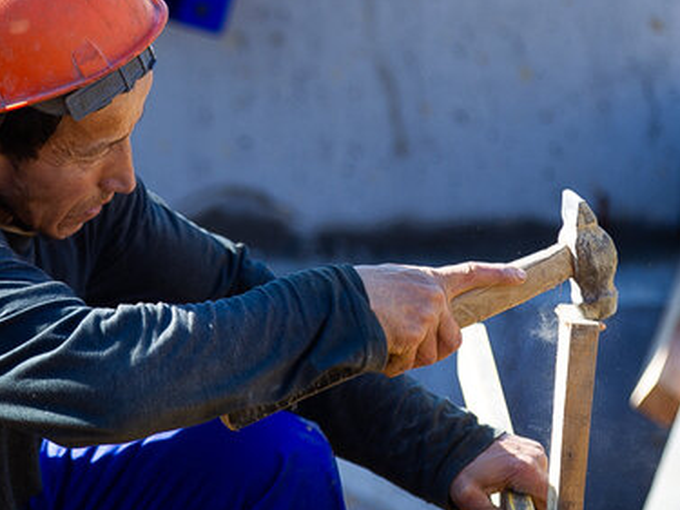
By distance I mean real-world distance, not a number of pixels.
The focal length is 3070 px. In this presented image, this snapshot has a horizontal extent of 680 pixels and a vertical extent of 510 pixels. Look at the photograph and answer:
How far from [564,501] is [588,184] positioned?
235 inches

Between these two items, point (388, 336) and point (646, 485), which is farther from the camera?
point (646, 485)

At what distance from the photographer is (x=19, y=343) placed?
409cm

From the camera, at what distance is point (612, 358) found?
9810mm

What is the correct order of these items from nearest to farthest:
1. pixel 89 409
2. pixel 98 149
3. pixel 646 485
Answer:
pixel 89 409 < pixel 98 149 < pixel 646 485

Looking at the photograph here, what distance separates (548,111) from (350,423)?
514cm

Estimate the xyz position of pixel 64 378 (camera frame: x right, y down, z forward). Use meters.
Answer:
(-0.36, 0.16, 4.03)

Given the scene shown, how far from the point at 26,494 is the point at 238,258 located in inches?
34.5

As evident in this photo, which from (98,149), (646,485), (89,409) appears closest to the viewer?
(89,409)

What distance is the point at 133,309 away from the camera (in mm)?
4164

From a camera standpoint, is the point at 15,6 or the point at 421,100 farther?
the point at 421,100

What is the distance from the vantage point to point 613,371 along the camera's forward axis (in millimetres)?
9786

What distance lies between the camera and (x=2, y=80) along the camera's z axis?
15.3 feet

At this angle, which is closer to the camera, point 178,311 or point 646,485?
point 178,311

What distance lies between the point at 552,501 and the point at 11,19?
1151 mm

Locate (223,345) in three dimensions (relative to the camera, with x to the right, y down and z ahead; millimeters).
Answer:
(-157, 122, 4140)

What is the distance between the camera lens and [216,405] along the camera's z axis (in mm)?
4147

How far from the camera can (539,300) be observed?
6.25 meters

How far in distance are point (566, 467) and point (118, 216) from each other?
124cm

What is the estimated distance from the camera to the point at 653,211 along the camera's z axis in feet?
35.5

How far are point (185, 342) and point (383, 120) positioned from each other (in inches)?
254

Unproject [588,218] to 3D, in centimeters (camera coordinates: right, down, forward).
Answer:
(40, -6, 493)

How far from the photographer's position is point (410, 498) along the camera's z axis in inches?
367
